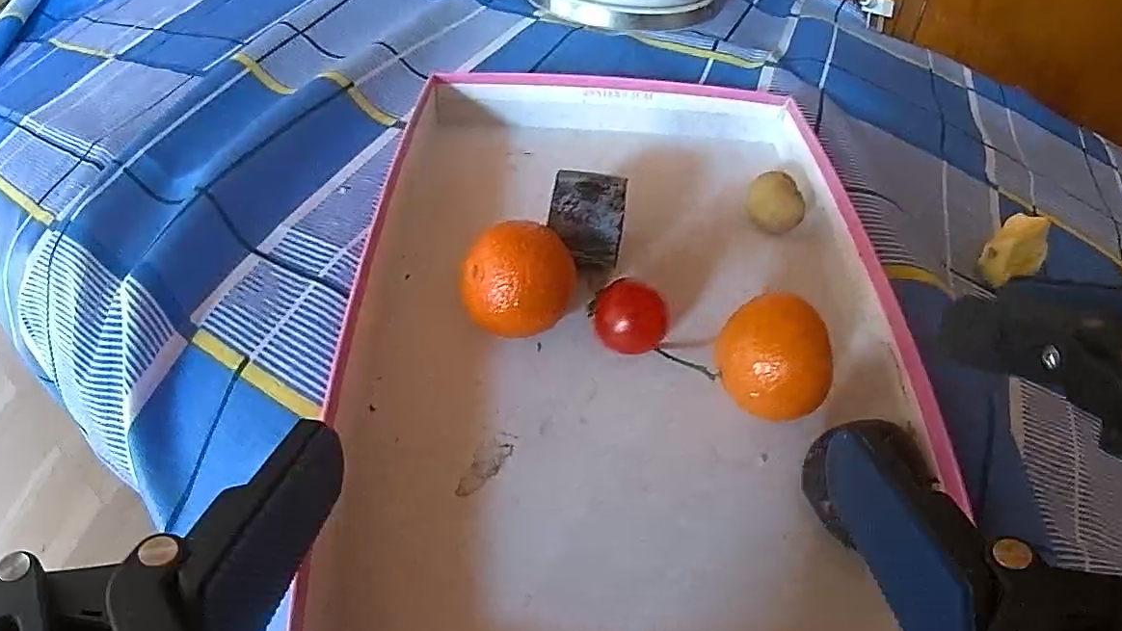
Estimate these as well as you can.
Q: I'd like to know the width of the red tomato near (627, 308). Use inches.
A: 1.0 in
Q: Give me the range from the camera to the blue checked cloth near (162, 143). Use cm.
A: 26.1 cm
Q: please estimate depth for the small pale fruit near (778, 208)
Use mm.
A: 246 mm
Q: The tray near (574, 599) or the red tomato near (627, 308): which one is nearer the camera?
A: The tray
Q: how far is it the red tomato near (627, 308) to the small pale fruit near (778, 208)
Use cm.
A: 9.4 cm
